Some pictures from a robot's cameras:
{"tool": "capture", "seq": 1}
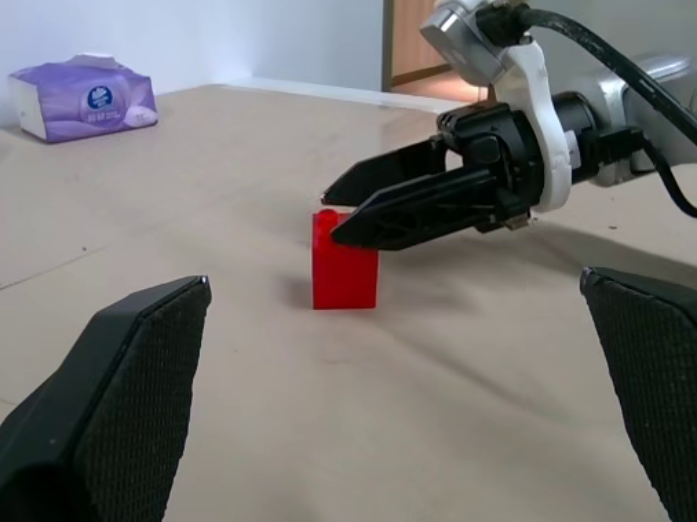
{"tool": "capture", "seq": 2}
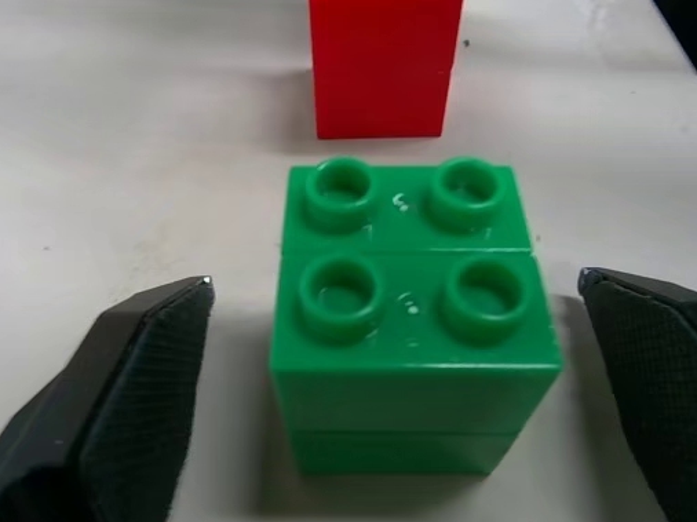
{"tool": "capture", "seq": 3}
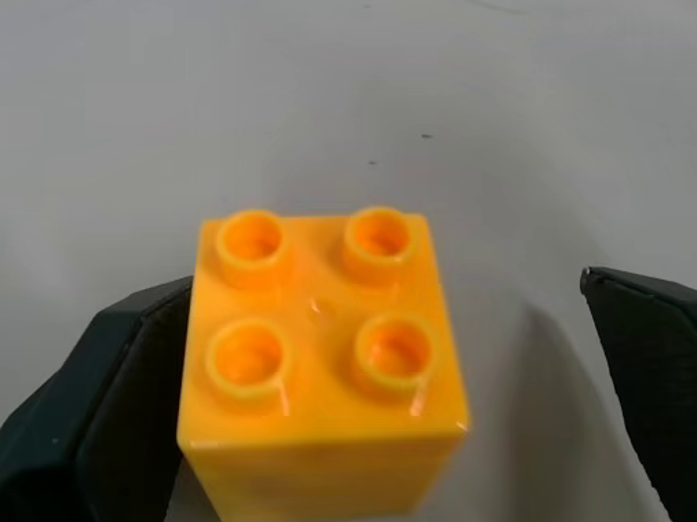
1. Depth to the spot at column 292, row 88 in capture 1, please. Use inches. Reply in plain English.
The range from the camera to the spot at column 292, row 88 in capture 1 is 33.1 inches.
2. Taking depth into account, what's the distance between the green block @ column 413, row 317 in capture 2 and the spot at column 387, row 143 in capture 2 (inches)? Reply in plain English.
Between the green block @ column 413, row 317 in capture 2 and the spot at column 387, row 143 in capture 2, the distance is 2.9 inches.
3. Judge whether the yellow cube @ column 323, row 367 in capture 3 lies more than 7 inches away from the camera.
No
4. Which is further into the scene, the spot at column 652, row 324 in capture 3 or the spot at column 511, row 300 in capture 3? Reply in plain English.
Measured from the camera, the farther of the spot at column 652, row 324 in capture 3 and the spot at column 511, row 300 in capture 3 is the spot at column 511, row 300 in capture 3.
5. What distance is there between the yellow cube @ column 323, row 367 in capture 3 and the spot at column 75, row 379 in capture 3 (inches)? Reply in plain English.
As the crow flies, the yellow cube @ column 323, row 367 in capture 3 to the spot at column 75, row 379 in capture 3 is 1.2 inches.
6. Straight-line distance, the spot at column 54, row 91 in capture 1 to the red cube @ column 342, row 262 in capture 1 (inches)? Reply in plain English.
Measured point to point, the spot at column 54, row 91 in capture 1 and the red cube @ column 342, row 262 in capture 1 are 17.5 inches apart.
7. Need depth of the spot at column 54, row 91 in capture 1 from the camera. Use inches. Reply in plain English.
The depth of the spot at column 54, row 91 in capture 1 is 21.3 inches.
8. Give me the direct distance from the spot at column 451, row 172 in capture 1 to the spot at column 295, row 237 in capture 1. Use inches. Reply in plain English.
The distance separating the spot at column 451, row 172 in capture 1 and the spot at column 295, row 237 in capture 1 is roughly 5.0 inches.
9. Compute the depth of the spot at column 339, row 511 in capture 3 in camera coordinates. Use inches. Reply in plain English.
The camera sees the spot at column 339, row 511 in capture 3 at a depth of 3.2 inches.
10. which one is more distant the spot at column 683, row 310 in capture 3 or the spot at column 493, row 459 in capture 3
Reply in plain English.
Given the spot at column 683, row 310 in capture 3 and the spot at column 493, row 459 in capture 3, the farther one from the lens is the spot at column 493, row 459 in capture 3.
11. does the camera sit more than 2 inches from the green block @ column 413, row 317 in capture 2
Yes
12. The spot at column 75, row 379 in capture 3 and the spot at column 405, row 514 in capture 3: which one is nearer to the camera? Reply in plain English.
In the comparison between the spot at column 75, row 379 in capture 3 and the spot at column 405, row 514 in capture 3, the closer to the camera is the spot at column 75, row 379 in capture 3.
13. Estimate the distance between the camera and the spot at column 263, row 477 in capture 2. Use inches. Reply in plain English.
Relative to the camera, the spot at column 263, row 477 in capture 2 sits at a depth of 3.3 inches.
